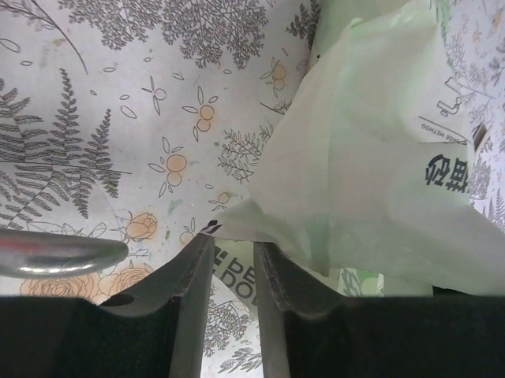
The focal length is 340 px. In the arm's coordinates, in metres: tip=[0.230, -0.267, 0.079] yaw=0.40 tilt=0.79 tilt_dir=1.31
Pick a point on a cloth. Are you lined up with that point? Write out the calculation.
Cloth: at (93, 109)
Where the gripper would land, going straight down: (233, 235)
Error right in the picture ≈ -0.040 m
Error up in the picture ≈ 0.052 m
Picture right, in the arm's axes = (cos(yaw), sin(yaw)) = (cos(0.40), sin(0.40)) = (0.921, 0.389)
Picture up, in the arm's axes = (-sin(yaw), cos(yaw)) = (-0.389, 0.921)
Move = error right × picture right + error up × picture up = -0.040 × (0.921, 0.389) + 0.052 × (-0.389, 0.921) = (-0.057, 0.032) m
Goal = tip + move = (0.230, -0.267) + (-0.057, 0.032) = (0.173, -0.235) m
Length of the move = √((-0.057)² + 0.032²) = 0.065 m
Lined up (within 0.02 m)? 0.065 ≥ 0.02, so no
